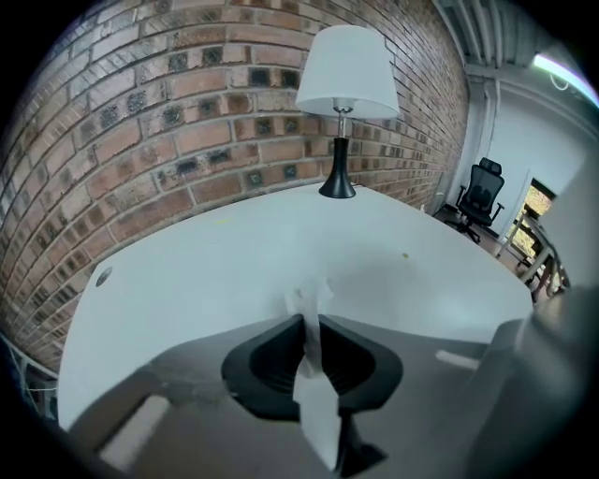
The nearer to the camera, of the spot at pixel (219, 163) and the spot at pixel (307, 187), is the spot at pixel (219, 163).
The segment joining the spot at pixel (249, 149) and the spot at pixel (216, 213) has a length of 6.6 inches.
The spot at pixel (175, 228) and the spot at pixel (325, 134) sit about 18.2 inches from each other.
In the real scene, the spot at pixel (307, 187) and the spot at pixel (416, 285) are separated by 13.9 inches, point to point.
The spot at pixel (416, 285) appears at a camera distance of 5.4 inches.
